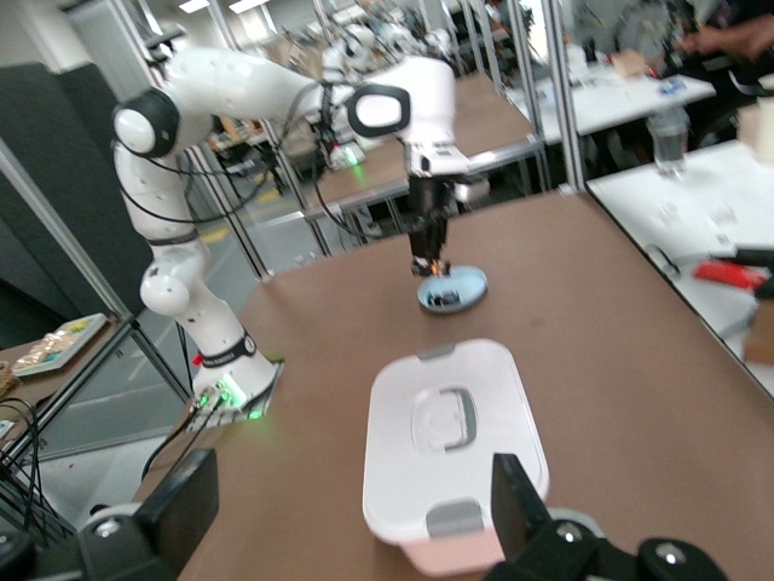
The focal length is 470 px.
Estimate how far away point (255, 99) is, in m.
0.752
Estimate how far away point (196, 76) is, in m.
0.750
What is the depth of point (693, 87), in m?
2.132
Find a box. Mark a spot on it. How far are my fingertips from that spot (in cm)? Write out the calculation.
Where the fingertips would meet: pixel (359, 462), depth: about 16.4 cm
Box: pixel (450, 406), depth: about 69.4 cm
Forward = object depth - fingertip depth = 69.4 - 16.4 = 53.0 cm
Right of the fingertips: about 10.1 cm
Down from the fingertips: about 10.9 cm
Straight-line distance = sqrt(forward^2 + right^2 + down^2) = sqrt(53.0^2 + 10.1^2 + 10.9^2) = 55.0 cm
